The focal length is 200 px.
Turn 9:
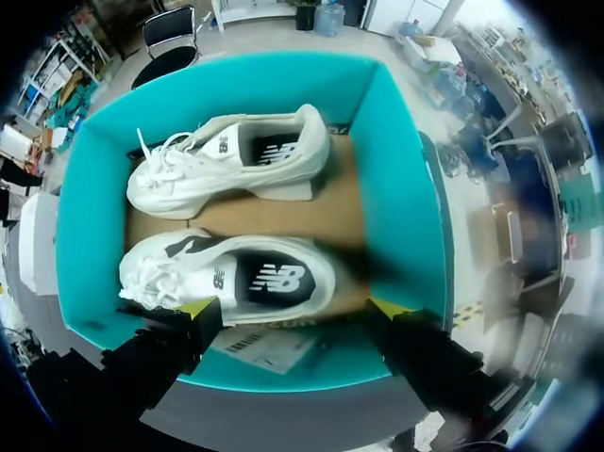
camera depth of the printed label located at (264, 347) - 15.9 cm
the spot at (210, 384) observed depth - 9.7 cm
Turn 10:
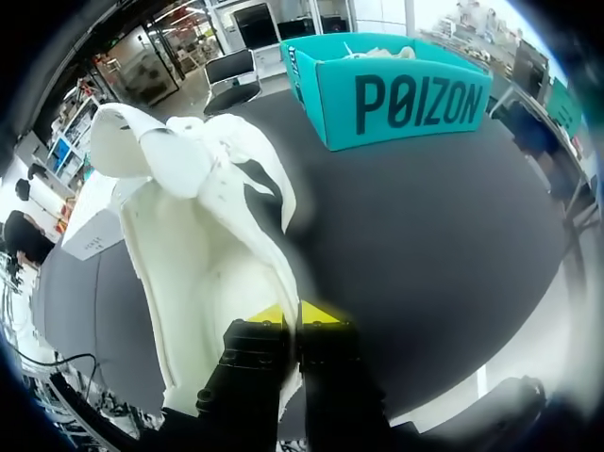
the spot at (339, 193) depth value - 27.3 cm
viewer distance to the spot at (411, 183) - 25.8 cm
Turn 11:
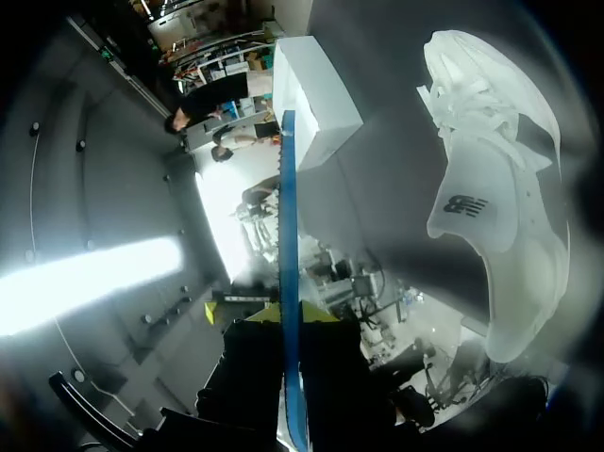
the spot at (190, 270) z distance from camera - 376.7 cm
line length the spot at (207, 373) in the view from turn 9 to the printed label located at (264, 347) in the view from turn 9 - 6.3 cm
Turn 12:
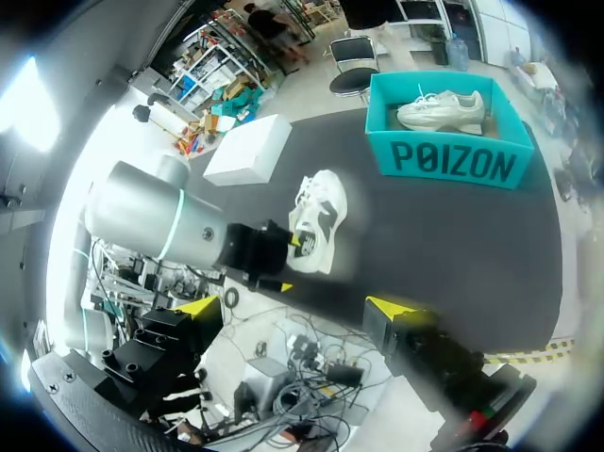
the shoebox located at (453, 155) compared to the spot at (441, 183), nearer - the shoebox located at (453, 155)
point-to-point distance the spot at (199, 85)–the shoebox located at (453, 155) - 457.4 cm
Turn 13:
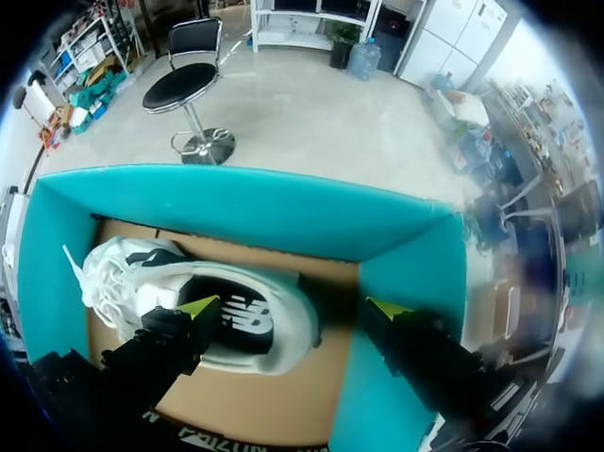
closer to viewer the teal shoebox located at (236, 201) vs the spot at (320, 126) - the teal shoebox located at (236, 201)
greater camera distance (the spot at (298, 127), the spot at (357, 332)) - the spot at (298, 127)
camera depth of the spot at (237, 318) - 14.9 cm
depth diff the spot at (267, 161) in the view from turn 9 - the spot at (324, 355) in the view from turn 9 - 8.1 cm
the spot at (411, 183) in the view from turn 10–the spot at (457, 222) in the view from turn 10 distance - 9.3 cm
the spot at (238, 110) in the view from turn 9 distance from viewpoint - 21.7 cm
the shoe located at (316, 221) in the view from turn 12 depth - 45.9 cm
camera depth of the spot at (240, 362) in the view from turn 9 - 13.1 cm
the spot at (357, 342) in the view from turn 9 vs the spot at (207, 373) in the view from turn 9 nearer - the spot at (207, 373) in the view from turn 9
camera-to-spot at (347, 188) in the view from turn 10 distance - 27.5 cm
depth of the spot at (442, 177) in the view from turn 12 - 38.0 cm
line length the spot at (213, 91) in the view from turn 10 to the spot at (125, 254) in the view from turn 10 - 123.6 cm
